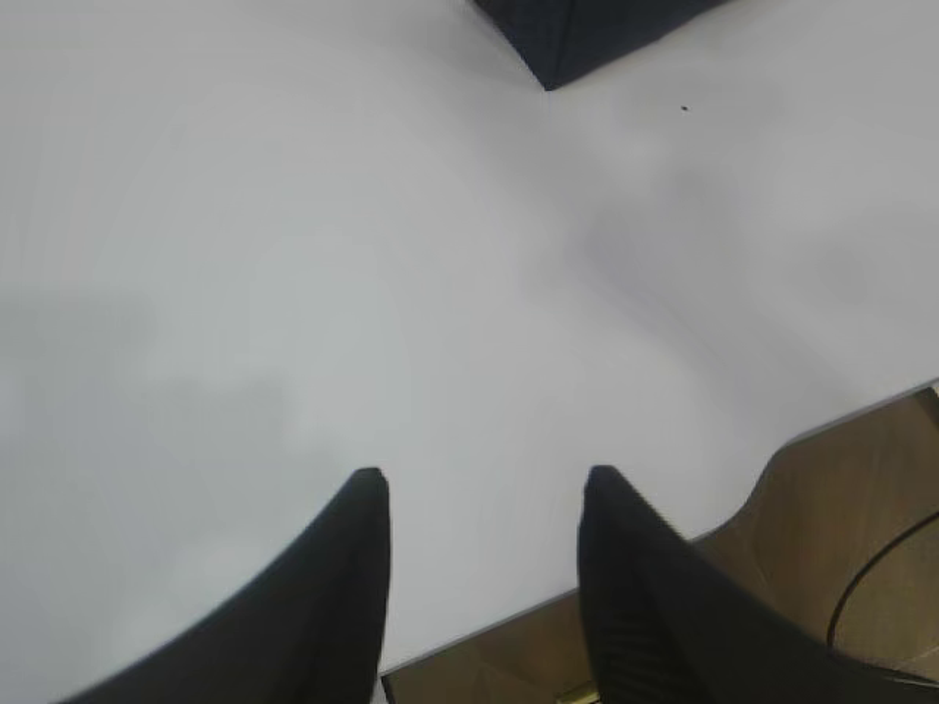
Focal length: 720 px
(1) Estimate the left/right move needed to align the gripper with the lunch bag at pixel (565, 37). Tell me briefly.
Solution: 5.5 cm to the right or so.
(2) The lunch bag at pixel (565, 37) — how far ahead of the fingertips along the approach axis? Tell me briefly.
Solution: I'd say 39.2 cm.
(3) Robot, how far up or down in your own frame do you need to shift to line up with the lunch bag at pixel (565, 37)? Tell me briefly.
Solution: Moving 8.3 cm up aligns it.
